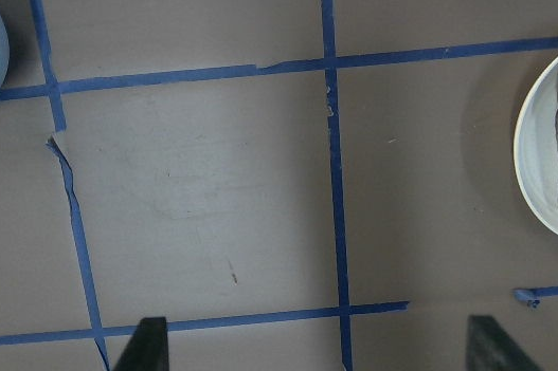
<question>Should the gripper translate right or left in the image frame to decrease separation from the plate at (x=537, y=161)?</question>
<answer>right</answer>
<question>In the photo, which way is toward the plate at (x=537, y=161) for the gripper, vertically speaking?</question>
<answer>up</answer>
